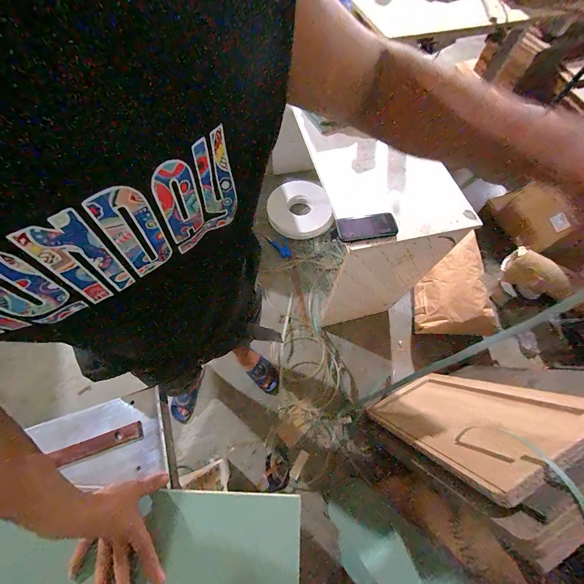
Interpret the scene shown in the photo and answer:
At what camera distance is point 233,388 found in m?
1.337

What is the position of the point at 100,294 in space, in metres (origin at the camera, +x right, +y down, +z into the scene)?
(-0.175, 0.003, 0.246)

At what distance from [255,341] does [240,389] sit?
24.1cm

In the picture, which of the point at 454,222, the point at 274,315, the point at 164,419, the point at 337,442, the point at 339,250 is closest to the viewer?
the point at 164,419

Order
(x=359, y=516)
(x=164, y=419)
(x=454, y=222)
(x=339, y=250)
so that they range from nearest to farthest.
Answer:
(x=164, y=419)
(x=454, y=222)
(x=359, y=516)
(x=339, y=250)

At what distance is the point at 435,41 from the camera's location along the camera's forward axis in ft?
4.486

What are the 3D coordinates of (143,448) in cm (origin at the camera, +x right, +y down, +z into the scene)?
(-28.1, 29.6, 50.9)

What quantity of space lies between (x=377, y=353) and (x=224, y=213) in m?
1.321

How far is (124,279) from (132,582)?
487 mm

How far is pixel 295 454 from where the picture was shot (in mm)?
1192

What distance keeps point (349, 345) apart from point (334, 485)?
2.048 ft

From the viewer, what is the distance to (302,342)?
1.446 metres

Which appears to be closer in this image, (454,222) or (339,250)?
(454,222)

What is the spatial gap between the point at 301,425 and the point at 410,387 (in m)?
0.536

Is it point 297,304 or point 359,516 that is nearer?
point 359,516

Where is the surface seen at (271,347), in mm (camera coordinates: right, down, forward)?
(-108, 289, 1411)

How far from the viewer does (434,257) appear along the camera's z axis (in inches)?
38.71

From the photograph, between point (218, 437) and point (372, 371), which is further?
point (372, 371)

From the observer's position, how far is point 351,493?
3.449 ft

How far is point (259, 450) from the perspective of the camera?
3.943ft

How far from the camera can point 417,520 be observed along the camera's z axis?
86.9 cm

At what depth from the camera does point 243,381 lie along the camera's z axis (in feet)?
4.387

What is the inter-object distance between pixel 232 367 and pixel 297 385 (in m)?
0.338
